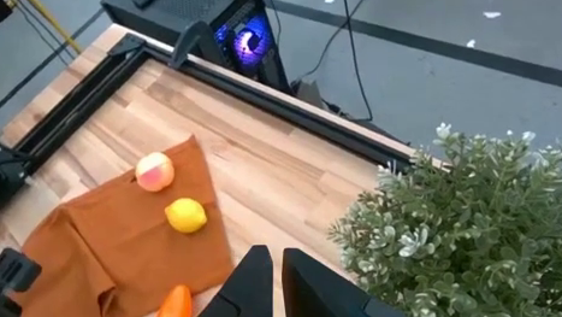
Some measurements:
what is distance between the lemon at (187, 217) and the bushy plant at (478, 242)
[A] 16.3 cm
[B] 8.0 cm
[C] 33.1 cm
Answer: [C]
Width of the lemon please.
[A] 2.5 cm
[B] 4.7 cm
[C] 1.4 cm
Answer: [B]
